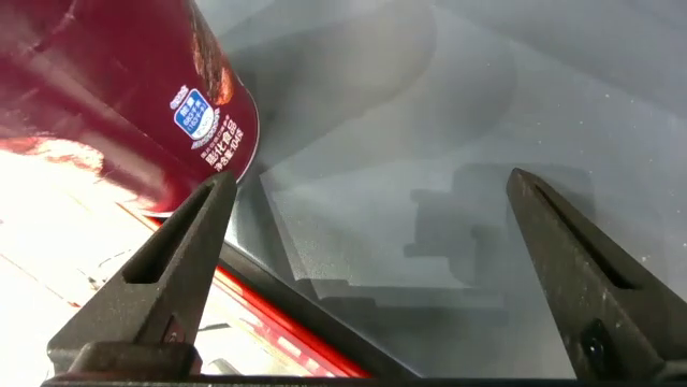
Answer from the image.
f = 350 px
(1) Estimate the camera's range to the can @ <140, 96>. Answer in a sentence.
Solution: I'd estimate 3.3in.
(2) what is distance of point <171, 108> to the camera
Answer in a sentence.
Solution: It's 3.7in away.
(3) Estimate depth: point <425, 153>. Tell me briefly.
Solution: Approximately 5.4in.
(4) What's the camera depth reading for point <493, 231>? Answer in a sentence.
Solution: Its depth is about 5.0in.
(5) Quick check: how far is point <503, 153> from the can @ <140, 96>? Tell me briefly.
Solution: 4.8in or so.
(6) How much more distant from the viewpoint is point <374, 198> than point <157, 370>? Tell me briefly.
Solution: 2.8in.
